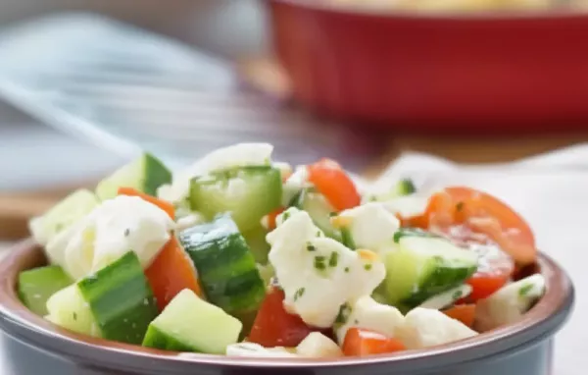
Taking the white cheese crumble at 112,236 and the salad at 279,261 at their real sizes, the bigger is the salad.
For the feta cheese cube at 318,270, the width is 2.3 centimetres.
